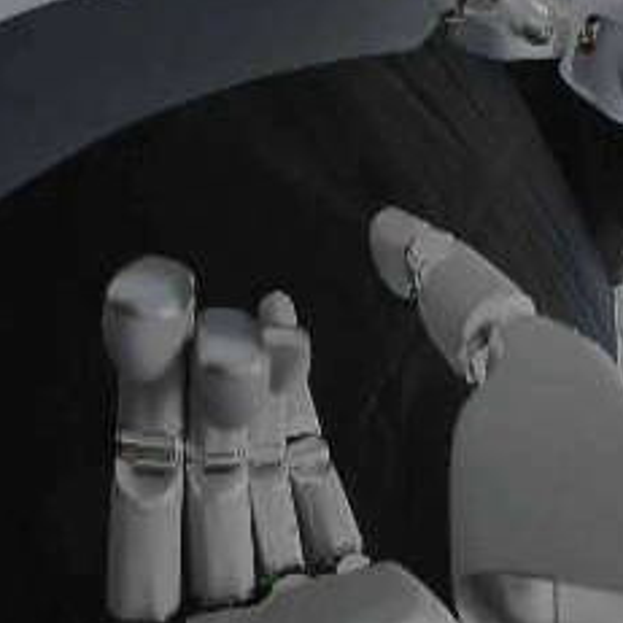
For this image, is the camera closer to the spot at pixel (268, 12) or not, when compared with the spot at pixel (144, 49)? Answer: No.
For this image, is the camera closer to the spot at pixel (184, 71) or not, when compared with the spot at pixel (136, 9)? Answer: No.
Compute the depth of the spot at pixel (195, 14) in camera coordinates. In inches, please. Answer: 10.1 inches.
If you measured straight from the spot at pixel (144, 49) to the spot at pixel (268, 12) with a ruler, what would you get? In inches, please. Answer: 5.3 inches.
How far do you reckon the spot at pixel (184, 71) is from the spot at pixel (195, 14)? In inches, please. Answer: 2.4 inches.
